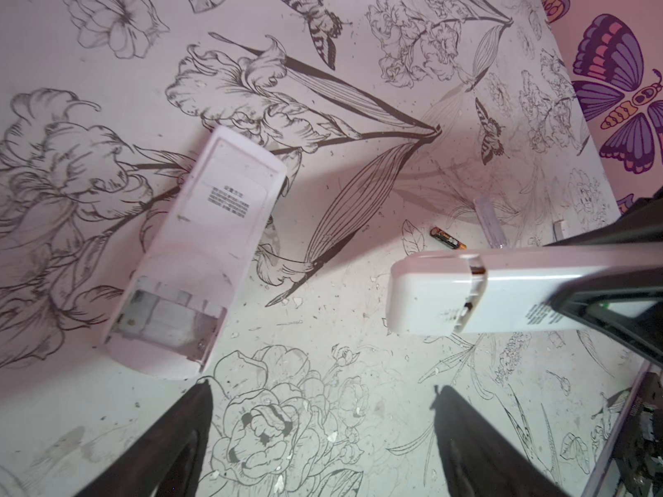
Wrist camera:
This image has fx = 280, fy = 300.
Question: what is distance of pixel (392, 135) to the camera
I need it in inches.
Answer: 11.2 inches

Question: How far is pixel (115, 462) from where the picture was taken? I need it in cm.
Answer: 6.3 centimeters

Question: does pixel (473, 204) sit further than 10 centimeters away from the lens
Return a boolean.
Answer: True

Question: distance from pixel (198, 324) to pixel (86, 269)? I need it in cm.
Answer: 6.5 centimeters

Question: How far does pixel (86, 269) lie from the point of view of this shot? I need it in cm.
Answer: 14.8 centimeters

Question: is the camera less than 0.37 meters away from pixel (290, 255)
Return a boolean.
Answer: True

